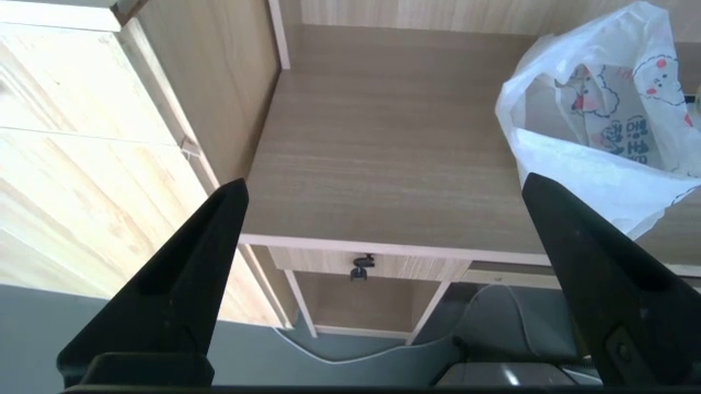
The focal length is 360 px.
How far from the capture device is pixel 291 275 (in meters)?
0.65

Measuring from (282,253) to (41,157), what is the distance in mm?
319

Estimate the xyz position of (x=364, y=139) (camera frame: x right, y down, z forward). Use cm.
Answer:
(2.3, -10.2, 54.4)

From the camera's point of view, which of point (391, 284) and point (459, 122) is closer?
point (459, 122)

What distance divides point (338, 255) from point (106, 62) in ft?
1.11

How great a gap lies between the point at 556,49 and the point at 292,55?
16.30 inches

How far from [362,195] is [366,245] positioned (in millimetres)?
73

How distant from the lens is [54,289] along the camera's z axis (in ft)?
3.45

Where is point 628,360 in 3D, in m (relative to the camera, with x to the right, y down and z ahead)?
(0.062, 0.034, 0.080)

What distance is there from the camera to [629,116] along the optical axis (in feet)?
1.75

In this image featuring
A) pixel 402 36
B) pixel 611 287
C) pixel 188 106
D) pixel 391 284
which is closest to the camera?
pixel 611 287

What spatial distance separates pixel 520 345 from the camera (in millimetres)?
1065

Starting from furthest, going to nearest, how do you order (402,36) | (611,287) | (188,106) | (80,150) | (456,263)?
(402,36) > (456,263) > (80,150) > (188,106) > (611,287)

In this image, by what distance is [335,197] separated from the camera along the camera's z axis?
0.48m

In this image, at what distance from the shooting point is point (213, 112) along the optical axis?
0.43m

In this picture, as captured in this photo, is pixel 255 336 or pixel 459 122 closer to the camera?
pixel 459 122

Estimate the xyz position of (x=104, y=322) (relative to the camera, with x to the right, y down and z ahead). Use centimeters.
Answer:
(-4.9, 2.3, 7.3)

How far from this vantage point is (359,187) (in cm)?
49.4

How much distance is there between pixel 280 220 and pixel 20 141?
0.31m

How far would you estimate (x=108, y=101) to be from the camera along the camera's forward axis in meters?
0.34

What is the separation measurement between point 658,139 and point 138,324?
0.63 meters

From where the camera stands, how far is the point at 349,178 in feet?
1.65

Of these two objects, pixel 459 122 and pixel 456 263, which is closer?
pixel 456 263
